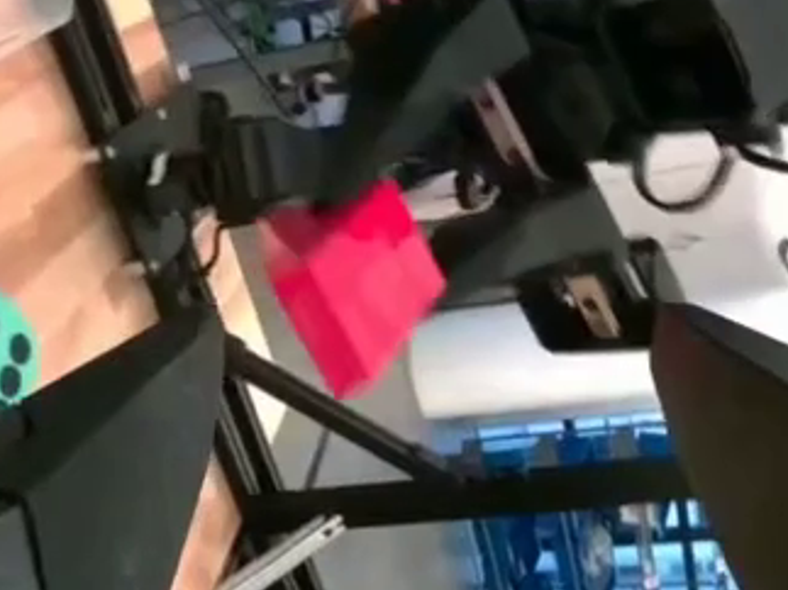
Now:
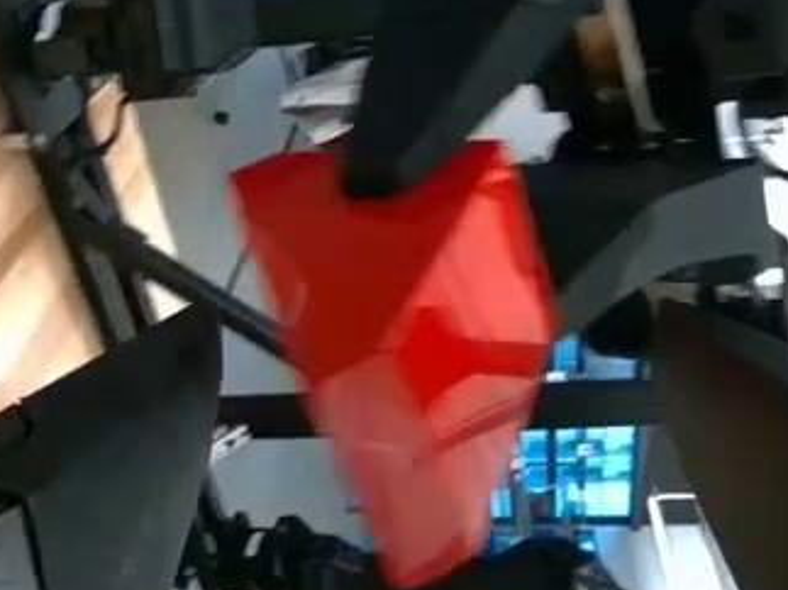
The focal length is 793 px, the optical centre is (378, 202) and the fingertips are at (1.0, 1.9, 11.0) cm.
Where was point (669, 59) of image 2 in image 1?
[541, 132]
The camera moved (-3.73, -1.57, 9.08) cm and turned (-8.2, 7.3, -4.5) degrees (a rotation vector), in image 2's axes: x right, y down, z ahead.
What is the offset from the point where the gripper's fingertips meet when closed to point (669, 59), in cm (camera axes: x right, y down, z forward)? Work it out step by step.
In image 1: (541, 132)
Lens distortion: small
Without the rotation = (541, 132) rotated by (8.2, -7.3, 4.5) degrees = (450, 27)
Disparity in x = 450 - 669 = -219 px
Pixels from centre = 450 - 378 = 72 px
Depth = (focal length * move right - pixels from centre * move ahead) / disparity = (793 * (-3.73) - 72 * 9.08) / (-219) = (-2957.89 - 653.76) / (-219) = -3611.65 / (-219) = 16.5 cm
Right of the camera = (x - centre x) * depth / focal length = (669 - 378) * 16.5 / 793 = 6.1 cm
Down from the camera = (y - centre y) * depth / focal length = (59 - 202) * 16.5 / 793 = -3.0 cm
Offset = (right, down, depth) - fingertips = (6.1, -3.0, 16.5) - (1.0, 1.9, 11.0) = (5.1, -4.9, 5.5) cm
Between the fingers? no
